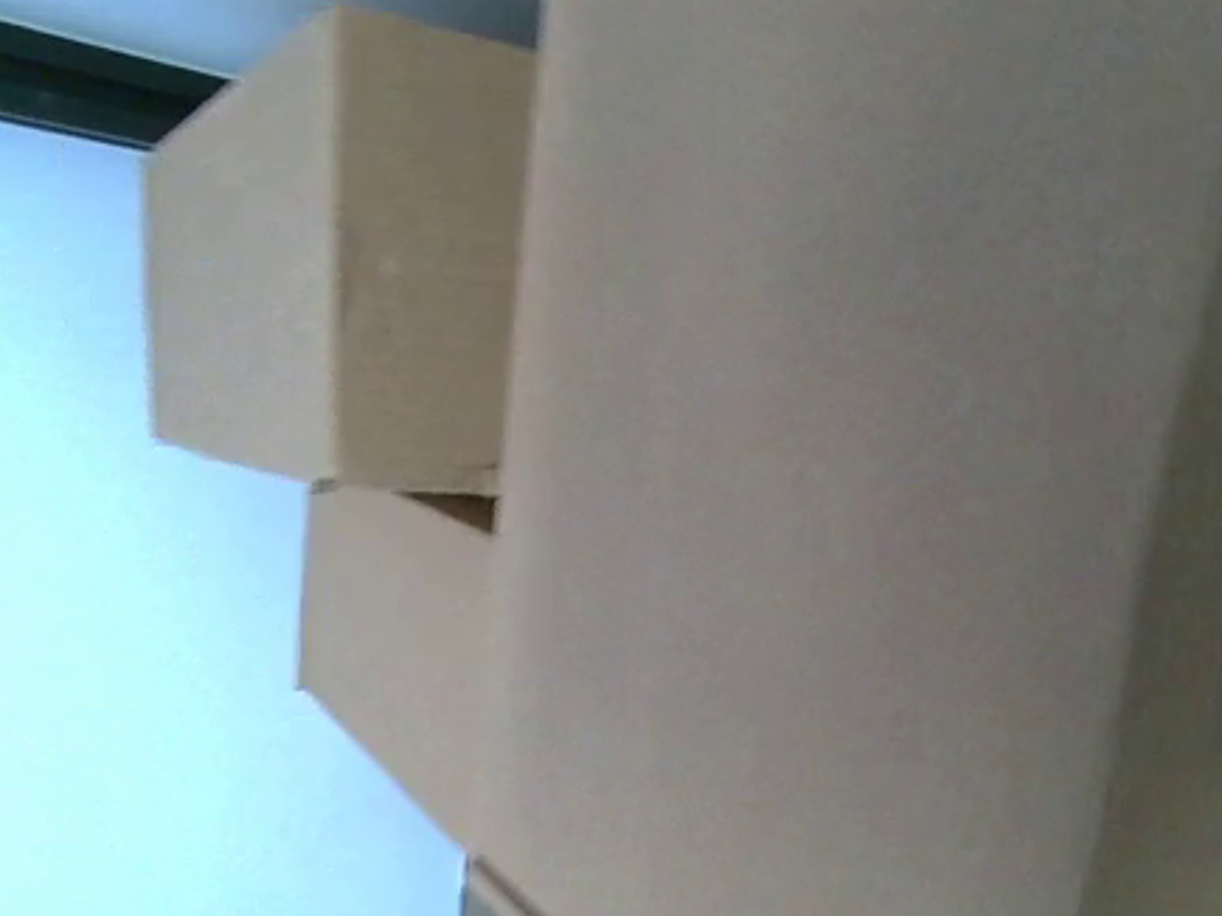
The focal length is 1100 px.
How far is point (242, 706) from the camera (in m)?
0.494
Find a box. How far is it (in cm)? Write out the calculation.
Position in the image: (335, 203)
Opposite edges: (308, 478), (350, 8)
Apparent size = sqrt((350 - 308)^2 + (478 - 8)^2) = 472 px
True size ≈ 9.0 cm
Distance = focal length * true size / apparent size = 1100 * 9.0 / 472 = 21.0 cm
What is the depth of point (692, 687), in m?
0.164
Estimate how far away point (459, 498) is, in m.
0.306
